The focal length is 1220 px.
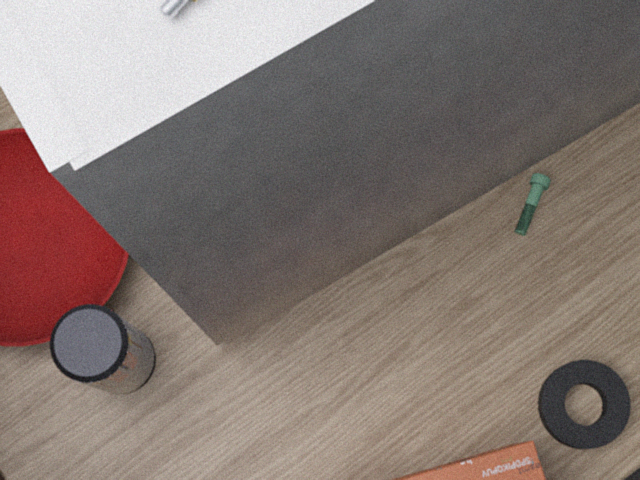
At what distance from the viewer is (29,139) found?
37.22 inches

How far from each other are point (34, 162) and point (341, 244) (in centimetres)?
28.9

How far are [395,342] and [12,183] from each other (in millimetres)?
327

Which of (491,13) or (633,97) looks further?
(633,97)

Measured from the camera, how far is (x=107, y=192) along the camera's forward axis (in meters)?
0.44

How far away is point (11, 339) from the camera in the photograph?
3.004 feet

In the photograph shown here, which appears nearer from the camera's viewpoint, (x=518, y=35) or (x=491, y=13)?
(x=491, y=13)

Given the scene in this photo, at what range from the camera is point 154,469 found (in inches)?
36.51

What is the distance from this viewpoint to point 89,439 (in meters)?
0.93

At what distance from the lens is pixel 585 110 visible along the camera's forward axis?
860mm

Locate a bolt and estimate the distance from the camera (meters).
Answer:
[532, 202], 0.949 meters

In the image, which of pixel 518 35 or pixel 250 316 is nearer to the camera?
pixel 518 35

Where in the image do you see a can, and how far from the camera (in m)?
(102, 350), 0.810 m

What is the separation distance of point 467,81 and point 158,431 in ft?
1.50

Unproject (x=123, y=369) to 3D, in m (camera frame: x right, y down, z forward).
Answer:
(-0.134, 0.088, 0.828)

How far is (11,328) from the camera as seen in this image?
3.050ft

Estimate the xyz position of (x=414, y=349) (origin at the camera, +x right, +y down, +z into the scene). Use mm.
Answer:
(73, 85, 941)

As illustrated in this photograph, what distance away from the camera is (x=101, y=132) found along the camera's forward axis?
0.40m

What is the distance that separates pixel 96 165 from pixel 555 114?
18.40 inches
